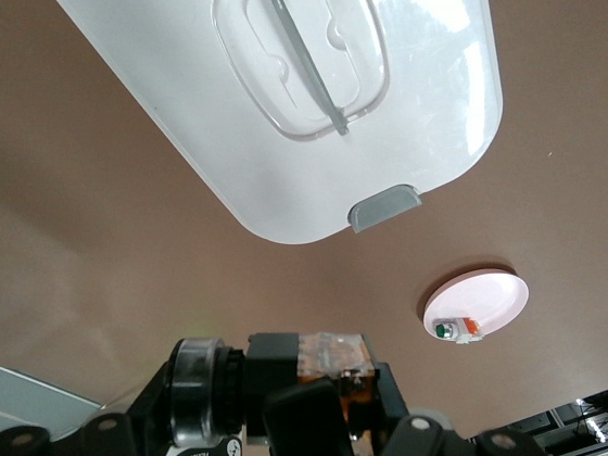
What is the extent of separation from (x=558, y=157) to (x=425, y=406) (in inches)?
27.01

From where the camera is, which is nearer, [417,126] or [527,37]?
[417,126]

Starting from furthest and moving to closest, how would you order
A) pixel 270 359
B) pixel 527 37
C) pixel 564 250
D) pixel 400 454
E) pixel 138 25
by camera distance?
pixel 564 250, pixel 527 37, pixel 138 25, pixel 270 359, pixel 400 454

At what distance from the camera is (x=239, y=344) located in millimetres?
747

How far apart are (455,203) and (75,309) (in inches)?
23.10

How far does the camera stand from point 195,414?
12.5cm

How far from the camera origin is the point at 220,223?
0.56m

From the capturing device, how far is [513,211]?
61.4cm

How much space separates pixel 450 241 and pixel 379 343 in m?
0.27

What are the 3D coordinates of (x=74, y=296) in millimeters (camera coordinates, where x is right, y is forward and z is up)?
(-342, 619, -103)

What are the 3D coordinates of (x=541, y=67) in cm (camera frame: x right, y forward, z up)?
(26.7, 47.4, 18.0)

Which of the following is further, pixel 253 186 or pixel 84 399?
pixel 84 399

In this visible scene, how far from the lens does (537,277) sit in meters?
0.72

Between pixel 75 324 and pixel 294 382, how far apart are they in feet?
2.13

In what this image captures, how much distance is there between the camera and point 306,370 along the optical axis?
0.425 feet

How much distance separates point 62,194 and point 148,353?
34.6cm

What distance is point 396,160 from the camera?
34.2cm

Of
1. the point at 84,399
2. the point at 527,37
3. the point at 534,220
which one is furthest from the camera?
the point at 84,399

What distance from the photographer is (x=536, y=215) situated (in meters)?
0.62

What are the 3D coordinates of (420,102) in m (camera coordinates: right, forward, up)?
(0.086, 0.312, 0.093)

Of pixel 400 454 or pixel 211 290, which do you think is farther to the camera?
pixel 211 290

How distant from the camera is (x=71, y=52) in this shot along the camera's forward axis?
40.5cm

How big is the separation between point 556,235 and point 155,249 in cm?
60.8
